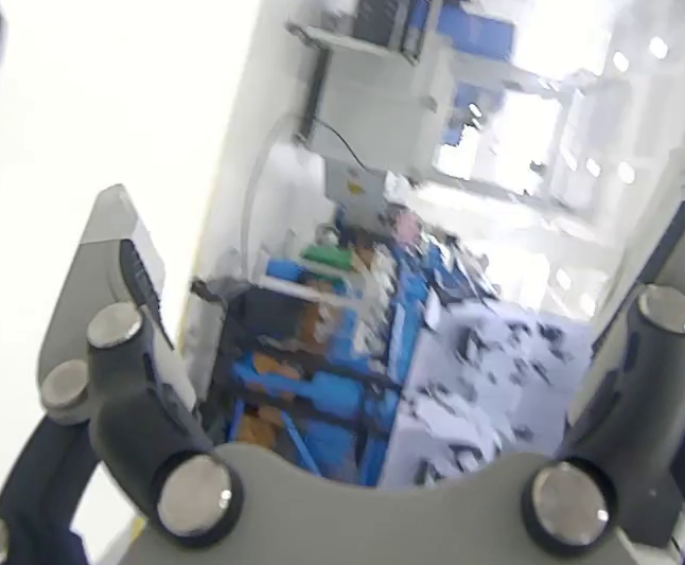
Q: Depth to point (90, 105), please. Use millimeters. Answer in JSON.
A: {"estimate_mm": 342}
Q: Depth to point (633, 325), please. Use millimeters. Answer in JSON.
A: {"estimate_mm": 79}
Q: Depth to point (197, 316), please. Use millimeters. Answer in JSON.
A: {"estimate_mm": 2714}
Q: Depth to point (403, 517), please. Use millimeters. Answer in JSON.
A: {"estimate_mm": 67}
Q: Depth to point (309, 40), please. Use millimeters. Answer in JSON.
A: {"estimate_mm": 3171}
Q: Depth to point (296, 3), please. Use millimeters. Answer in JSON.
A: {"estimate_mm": 2677}
